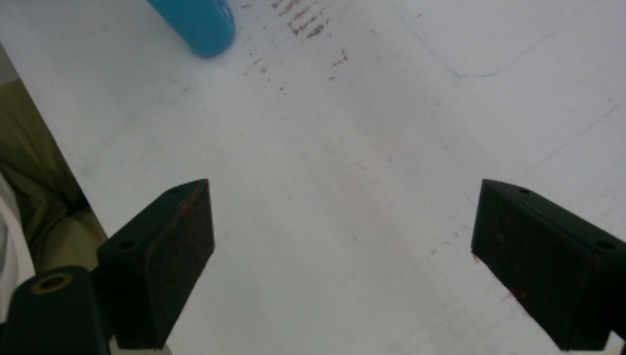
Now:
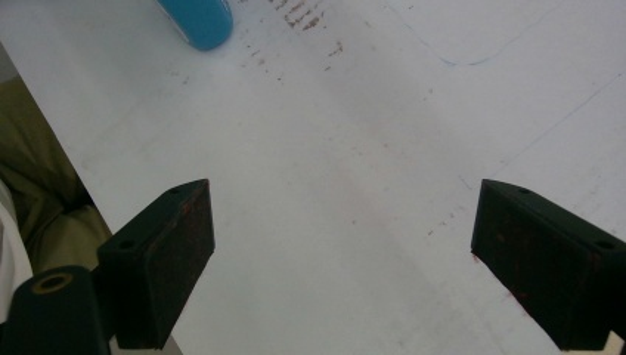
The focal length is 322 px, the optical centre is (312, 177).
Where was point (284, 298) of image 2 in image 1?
[282, 314]
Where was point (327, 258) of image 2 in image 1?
[326, 274]
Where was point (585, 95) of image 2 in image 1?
[601, 111]
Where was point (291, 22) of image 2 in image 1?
[295, 30]
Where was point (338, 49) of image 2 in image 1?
[343, 58]
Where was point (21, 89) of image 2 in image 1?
[25, 90]
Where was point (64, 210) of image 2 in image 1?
[67, 211]
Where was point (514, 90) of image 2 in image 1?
[525, 105]
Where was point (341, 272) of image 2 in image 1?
[341, 290]
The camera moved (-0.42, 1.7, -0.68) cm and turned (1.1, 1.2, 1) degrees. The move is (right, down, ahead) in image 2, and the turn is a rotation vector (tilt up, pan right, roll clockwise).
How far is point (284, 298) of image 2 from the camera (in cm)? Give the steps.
Same point in image 1: (282, 314)
Lens distortion: small
Corrected for the turn = (282, 314) rotated by (-1.1, -1.2, -1) degrees = (277, 322)
Disparity in y = 322 - 298 = 24 px
Pixels from centre = 322 - 177 = 145 px
Depth = (focal length × move down - pixels from centre × move ahead) / disparity = (322 × 1.7 - 145 × (-0.68)) / 24 = (547.4 - (-98.6)) / 24 = 646 / 24 = 26.9 cm
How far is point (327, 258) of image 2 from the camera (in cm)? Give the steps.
Same point in image 1: (326, 274)
Lens distortion: small
Corrected for the turn = (326, 274) rotated by (-1.1, -1.2, -1) degrees = (321, 281)
Disparity in y = 281 - 258 = 23 px
Pixels from centre = 281 - 177 = 104 px
Depth = (focal length × move down - pixels from centre × move ahead) / disparity = (322 × 1.7 - 104 × (-0.68)) / 23 = (547.4 - (-70.72)) / 23 = 618.12 / 23 = 26.9 cm
